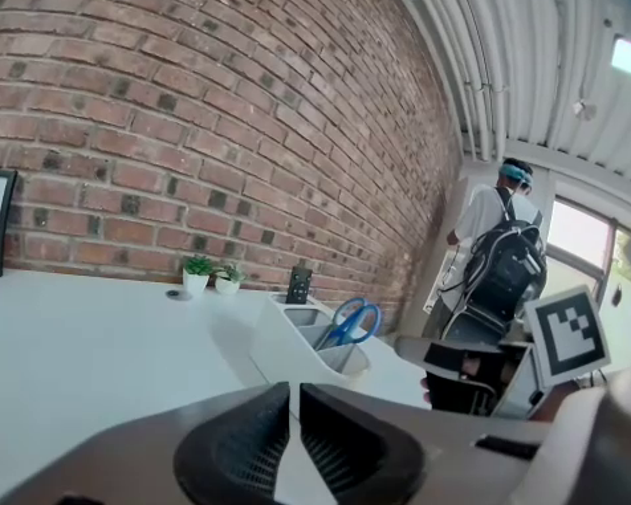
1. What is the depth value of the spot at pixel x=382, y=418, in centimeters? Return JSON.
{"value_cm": 5.8}
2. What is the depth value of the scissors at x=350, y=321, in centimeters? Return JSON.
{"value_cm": 26.9}
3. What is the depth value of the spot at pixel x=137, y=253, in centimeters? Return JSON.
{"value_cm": 35.8}
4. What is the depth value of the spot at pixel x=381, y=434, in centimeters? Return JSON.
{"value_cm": 4.9}
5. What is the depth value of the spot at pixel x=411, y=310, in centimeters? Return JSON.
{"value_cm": 190.9}
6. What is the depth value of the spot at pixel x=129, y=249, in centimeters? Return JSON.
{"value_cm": 34.4}
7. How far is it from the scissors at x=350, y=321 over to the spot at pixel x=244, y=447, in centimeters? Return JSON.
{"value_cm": 23.3}
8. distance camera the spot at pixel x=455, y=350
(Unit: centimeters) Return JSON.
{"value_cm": 14.5}
